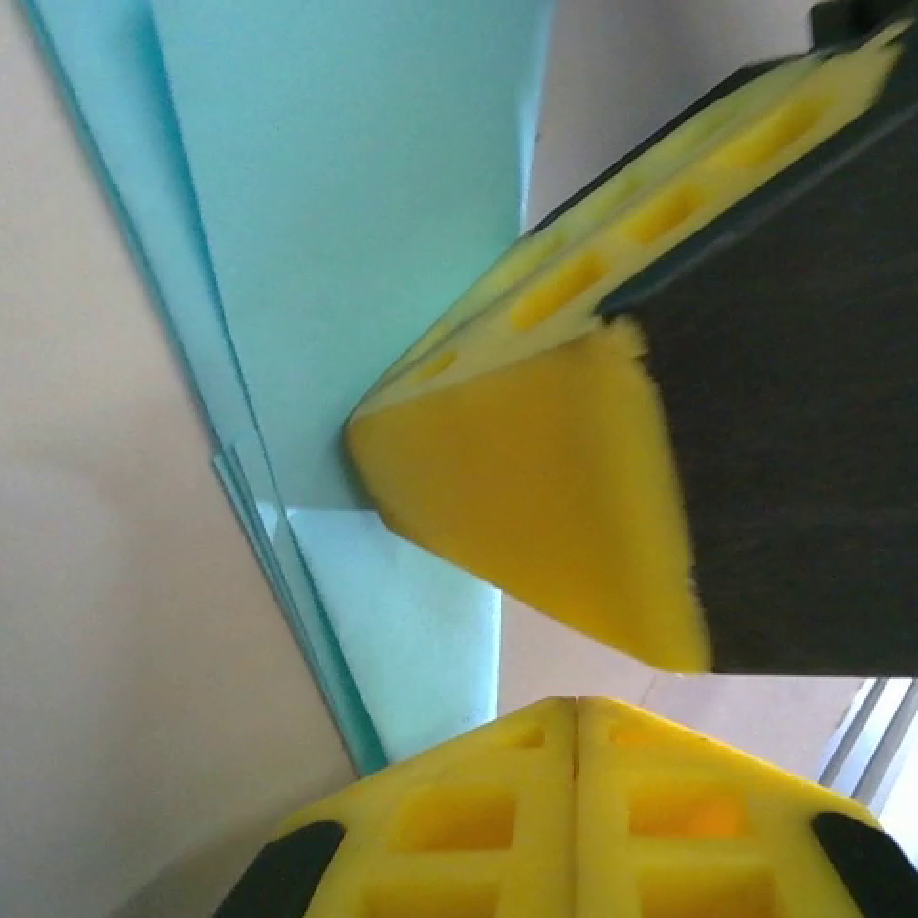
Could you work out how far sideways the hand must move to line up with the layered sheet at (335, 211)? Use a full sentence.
The TCP must translate sideways to align with the layered sheet at (335, 211), by 26 millimetres left.
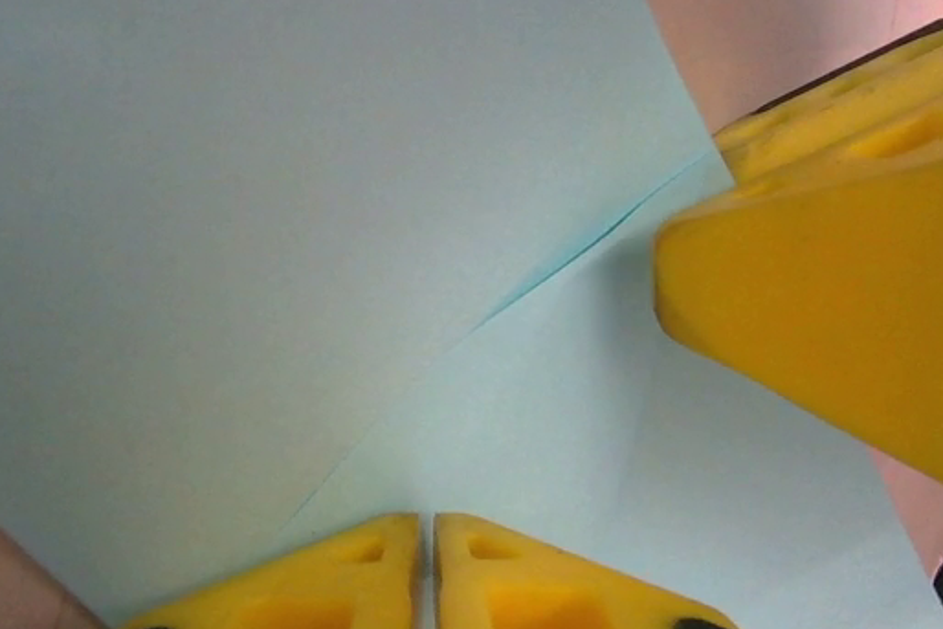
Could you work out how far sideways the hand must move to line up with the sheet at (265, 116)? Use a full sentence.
The TCP must translate sideways to align with the sheet at (265, 116), by 17 millimetres left.
